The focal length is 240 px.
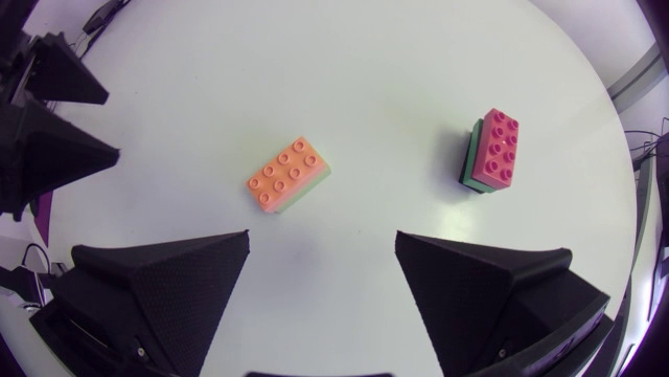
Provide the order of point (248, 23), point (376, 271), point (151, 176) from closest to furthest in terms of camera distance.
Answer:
point (376, 271) < point (151, 176) < point (248, 23)

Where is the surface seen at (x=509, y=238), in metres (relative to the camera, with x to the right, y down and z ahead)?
(0.198, 0.067, 0.194)

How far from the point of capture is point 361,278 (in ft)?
0.669

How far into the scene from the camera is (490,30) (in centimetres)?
26.1

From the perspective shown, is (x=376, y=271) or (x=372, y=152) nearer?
(x=376, y=271)

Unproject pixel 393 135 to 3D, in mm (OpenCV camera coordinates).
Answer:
(69, -41, 233)

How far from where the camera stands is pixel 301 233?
22.0 cm

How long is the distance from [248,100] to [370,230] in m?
0.199

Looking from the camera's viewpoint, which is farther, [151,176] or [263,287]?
[151,176]

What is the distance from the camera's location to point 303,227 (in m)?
0.220

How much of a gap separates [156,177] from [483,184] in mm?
364

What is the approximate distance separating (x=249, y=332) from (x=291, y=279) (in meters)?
0.079

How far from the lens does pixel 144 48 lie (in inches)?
13.11

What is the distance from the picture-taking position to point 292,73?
264 mm

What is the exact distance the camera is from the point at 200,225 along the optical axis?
0.757 ft

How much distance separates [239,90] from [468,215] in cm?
29.4

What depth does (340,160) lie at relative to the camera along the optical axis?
23.2cm

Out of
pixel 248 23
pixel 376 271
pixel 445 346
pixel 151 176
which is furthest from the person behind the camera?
pixel 248 23

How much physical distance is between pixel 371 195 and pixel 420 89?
135mm

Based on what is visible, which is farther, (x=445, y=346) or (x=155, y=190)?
(x=155, y=190)

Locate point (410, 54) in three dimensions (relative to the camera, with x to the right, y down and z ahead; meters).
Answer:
(0.105, -0.151, 0.256)

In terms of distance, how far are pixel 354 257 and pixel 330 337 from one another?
0.281 ft

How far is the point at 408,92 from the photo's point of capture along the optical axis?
0.244 metres
